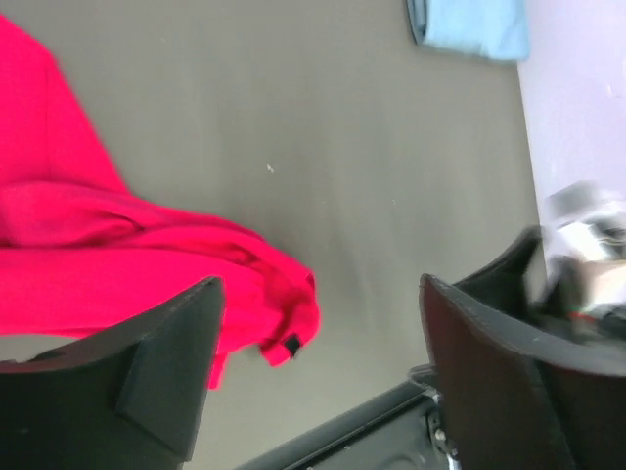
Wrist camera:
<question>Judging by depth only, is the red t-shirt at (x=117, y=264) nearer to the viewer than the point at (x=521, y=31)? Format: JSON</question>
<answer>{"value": true}</answer>
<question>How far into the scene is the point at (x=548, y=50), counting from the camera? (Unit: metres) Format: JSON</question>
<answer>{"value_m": 0.688}</answer>
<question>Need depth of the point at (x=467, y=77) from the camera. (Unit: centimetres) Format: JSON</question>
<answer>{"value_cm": 59.5}</answer>
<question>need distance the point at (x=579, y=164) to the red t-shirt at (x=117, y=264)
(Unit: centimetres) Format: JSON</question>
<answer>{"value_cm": 74.4}</answer>
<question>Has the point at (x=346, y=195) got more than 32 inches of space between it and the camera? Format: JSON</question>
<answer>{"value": false}</answer>
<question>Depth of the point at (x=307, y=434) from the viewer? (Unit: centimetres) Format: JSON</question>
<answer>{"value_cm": 43.3}</answer>
